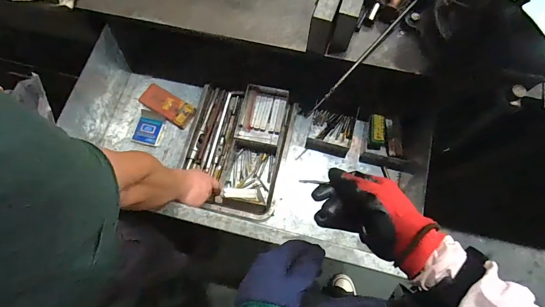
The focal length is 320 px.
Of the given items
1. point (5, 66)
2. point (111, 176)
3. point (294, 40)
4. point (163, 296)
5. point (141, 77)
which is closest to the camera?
point (111, 176)

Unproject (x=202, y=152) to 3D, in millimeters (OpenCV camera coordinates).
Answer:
(-174, -3, 790)

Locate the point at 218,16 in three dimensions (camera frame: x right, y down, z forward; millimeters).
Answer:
(-116, -293, 680)

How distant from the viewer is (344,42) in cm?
65.2

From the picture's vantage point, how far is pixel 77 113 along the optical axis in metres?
0.72

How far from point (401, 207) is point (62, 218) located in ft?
1.02

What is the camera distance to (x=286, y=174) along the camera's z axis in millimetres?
796

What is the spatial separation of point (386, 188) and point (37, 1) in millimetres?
803

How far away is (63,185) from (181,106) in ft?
2.06

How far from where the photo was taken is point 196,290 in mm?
1300

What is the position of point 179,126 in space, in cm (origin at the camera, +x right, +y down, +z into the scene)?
(-24.1, -6.9, 81.9)

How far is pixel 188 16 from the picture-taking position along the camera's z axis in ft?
2.24

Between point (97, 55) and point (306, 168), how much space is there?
1.856 ft

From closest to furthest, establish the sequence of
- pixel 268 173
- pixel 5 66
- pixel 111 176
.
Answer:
pixel 111 176 < pixel 268 173 < pixel 5 66

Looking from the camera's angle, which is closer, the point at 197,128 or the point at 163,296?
the point at 197,128

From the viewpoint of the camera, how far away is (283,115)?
0.82 m

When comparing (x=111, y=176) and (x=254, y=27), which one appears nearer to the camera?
(x=111, y=176)

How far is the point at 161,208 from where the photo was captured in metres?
0.60

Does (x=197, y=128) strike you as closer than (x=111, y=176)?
No

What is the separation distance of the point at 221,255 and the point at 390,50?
1.06m

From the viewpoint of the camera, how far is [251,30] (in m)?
0.67

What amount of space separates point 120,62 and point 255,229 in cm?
57.9

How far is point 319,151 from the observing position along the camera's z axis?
0.81m
